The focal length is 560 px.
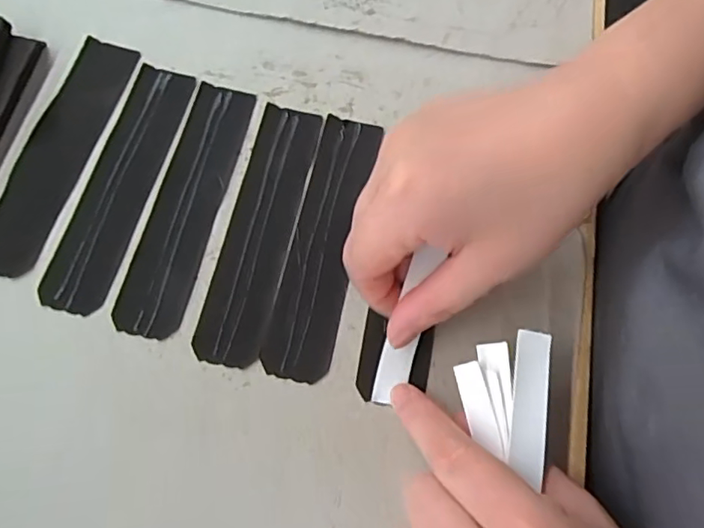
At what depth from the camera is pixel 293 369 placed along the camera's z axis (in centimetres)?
25.7

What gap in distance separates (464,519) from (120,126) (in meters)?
0.249

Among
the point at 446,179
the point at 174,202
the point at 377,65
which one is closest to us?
the point at 446,179

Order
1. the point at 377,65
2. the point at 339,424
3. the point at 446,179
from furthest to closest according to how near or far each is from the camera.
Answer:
the point at 377,65, the point at 339,424, the point at 446,179

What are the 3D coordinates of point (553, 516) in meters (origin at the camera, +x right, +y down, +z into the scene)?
(0.068, 0.085, 0.192)

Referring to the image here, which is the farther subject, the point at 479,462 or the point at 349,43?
the point at 349,43

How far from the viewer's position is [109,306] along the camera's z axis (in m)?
0.265

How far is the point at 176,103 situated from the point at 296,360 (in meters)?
0.156

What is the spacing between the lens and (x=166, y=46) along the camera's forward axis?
0.317 metres

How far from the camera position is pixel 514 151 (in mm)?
195

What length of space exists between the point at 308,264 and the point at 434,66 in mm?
138

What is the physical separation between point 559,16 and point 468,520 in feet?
0.934

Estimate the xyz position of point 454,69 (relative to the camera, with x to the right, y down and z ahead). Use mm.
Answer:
(58, -110, 320)

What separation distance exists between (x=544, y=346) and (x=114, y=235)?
206 mm

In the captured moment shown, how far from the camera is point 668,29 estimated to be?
216mm

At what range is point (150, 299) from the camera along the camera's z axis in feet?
0.876

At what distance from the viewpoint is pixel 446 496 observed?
0.679 feet

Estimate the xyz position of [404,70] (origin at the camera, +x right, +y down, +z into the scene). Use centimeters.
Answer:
(2.9, -10.9, 31.9)

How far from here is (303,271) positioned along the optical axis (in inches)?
10.77

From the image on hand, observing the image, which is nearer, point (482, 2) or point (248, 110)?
point (248, 110)

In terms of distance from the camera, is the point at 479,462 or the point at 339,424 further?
the point at 339,424

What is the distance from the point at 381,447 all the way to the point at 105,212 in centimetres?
17.5

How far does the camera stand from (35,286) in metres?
0.265
